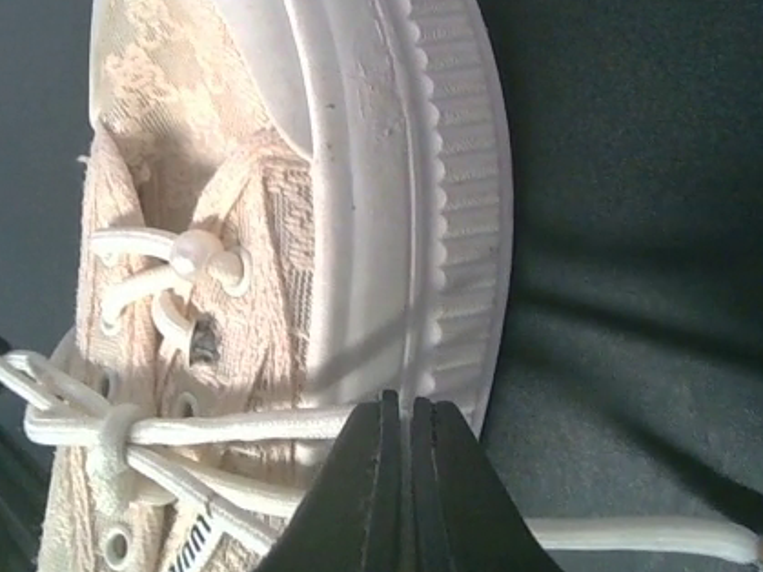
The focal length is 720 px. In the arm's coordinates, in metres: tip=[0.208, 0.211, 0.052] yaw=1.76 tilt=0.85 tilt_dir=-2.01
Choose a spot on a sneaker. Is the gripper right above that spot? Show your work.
Sneaker: pixel (297, 201)
Spot straight below the gripper: (583, 372)
Error right in the image ≈ -0.028 m
Error up in the image ≈ 0.031 m
Image right, in the arm's axes = (cos(yaw), sin(yaw)) = (cos(1.76), sin(1.76)) = (-0.188, 0.982)
Image up, in the arm's axes = (-sin(yaw), cos(yaw)) = (-0.982, -0.188)
Move = error right × image right + error up × image up = -0.028 × (-0.188, 0.982) + 0.031 × (-0.982, -0.188) = (-0.025, -0.033) m
Target = tip + move = (0.208, 0.211) + (-0.025, -0.033) = (0.183, 0.178) m
Distance to move = √((-0.025)² + (-0.033)²) = 0.041 m
Lined up (within 0.02 m)? 0.041 ≥ 0.02, so no
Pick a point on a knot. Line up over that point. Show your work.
Knot: pixel (111, 478)
Spot straight below the gripper: (583, 372)
Error right in the image ≈ -0.064 m
Error up in the image ≈ -0.020 m
Image right, in the arm's axes = (cos(yaw), sin(yaw)) = (cos(1.76), sin(1.76)) = (-0.188, 0.982)
Image up, in the arm's axes = (-sin(yaw), cos(yaw)) = (-0.982, -0.188)
Move = error right × image right + error up × image up = -0.064 × (-0.188, 0.982) + (-0.020) × (-0.982, -0.188) = (0.032, -0.059) m
Target = tip + move = (0.208, 0.211) + (0.032, -0.059) = (0.240, 0.152) m
Distance to move = √(0.032² + (-0.059)²) = 0.067 m
Lined up before the move (within 0.02 m)? 0.067 ≥ 0.02, so no
